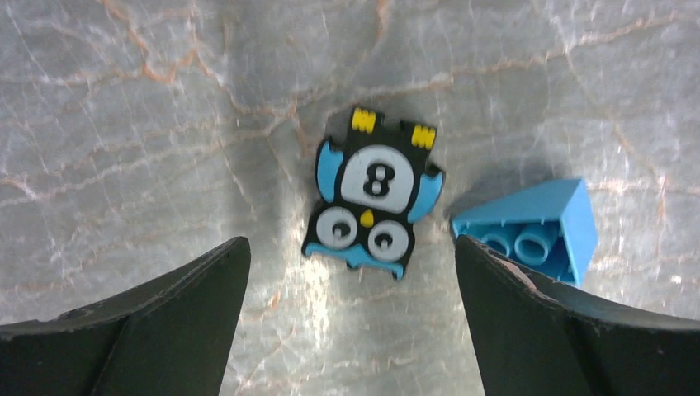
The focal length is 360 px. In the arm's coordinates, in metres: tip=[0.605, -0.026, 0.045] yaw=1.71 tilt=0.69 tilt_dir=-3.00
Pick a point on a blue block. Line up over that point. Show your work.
Blue block: pixel (536, 224)
Where the gripper would land: (351, 239)
Error right in the picture ≈ 0.076 m
Error up in the picture ≈ 0.008 m
Picture right, in the arm's axes = (cos(yaw), sin(yaw)) = (cos(1.71), sin(1.71)) = (-0.139, 0.990)
Picture up, in the arm's axes = (-sin(yaw), cos(yaw)) = (-0.990, -0.139)
Move = error right × picture right + error up × picture up = 0.076 × (-0.139, 0.990) + 0.008 × (-0.990, -0.139) = (-0.018, 0.074) m
Goal = tip + move = (0.605, -0.026) + (-0.018, 0.074) = (0.587, 0.048) m
Length of the move = √((-0.018)² + 0.074²) = 0.076 m
Lined up to begin with (within 0.02 m)? 0.076 ≥ 0.02, so no
